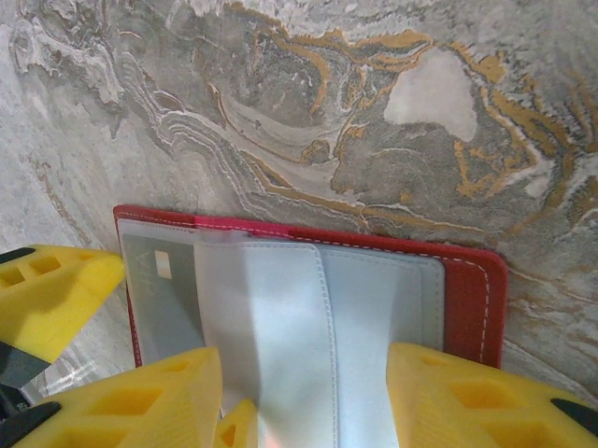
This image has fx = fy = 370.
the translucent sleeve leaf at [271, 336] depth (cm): 12.1
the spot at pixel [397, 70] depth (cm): 8.5
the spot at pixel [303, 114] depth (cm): 10.2
